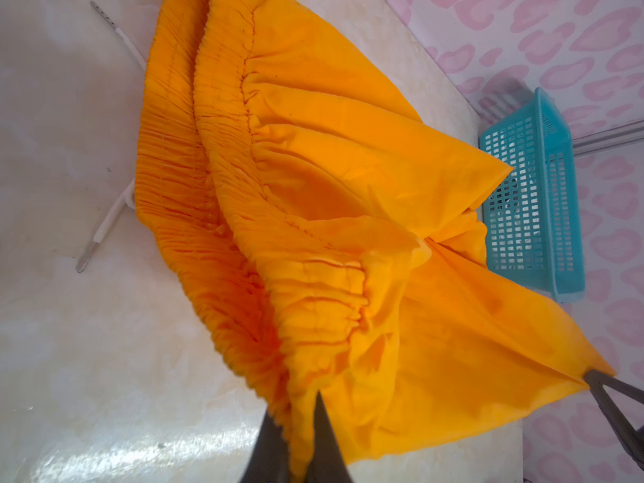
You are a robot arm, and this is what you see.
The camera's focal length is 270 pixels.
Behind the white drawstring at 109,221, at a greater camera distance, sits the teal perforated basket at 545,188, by 12.5 inches.
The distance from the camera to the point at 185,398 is 7.4 inches.
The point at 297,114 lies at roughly 8.8 inches from the camera.
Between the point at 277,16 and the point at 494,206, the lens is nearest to the point at 277,16.
